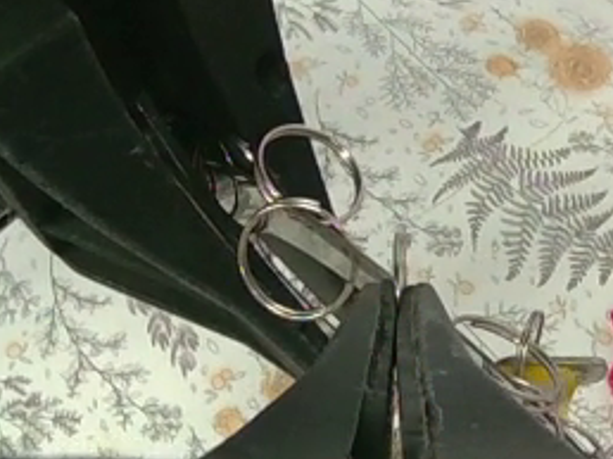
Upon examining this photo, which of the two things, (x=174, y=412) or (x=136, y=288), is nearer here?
(x=136, y=288)

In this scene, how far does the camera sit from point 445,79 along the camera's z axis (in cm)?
64.6

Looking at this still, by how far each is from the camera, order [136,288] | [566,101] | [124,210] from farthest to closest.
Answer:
[566,101], [136,288], [124,210]

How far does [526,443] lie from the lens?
0.08 metres

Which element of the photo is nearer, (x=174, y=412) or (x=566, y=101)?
(x=174, y=412)

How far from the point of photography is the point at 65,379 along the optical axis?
0.58 metres

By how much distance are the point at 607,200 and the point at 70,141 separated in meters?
0.49

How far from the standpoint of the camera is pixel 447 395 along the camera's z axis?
0.313 feet

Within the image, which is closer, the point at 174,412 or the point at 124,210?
the point at 124,210

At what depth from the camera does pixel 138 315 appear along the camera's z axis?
1.947 feet

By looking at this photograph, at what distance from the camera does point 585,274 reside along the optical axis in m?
0.56

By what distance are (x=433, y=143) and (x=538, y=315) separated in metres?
0.14

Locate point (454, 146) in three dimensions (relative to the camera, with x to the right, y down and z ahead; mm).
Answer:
(101, -56, 620)

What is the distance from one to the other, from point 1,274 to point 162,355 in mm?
125

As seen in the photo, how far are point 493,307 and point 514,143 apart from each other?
0.394 feet

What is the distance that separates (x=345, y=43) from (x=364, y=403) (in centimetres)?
59.8

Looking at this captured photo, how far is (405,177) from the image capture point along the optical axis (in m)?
0.61

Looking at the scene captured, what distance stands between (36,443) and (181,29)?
1.481ft

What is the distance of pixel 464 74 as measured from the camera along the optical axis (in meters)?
0.65

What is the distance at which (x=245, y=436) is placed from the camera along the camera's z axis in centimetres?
8.6

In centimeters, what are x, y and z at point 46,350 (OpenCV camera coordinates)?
(-15.7, 7.3, 59.1)

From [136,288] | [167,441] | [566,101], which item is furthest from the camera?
[566,101]

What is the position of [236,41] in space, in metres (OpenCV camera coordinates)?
(-0.012, -0.034, 0.170)
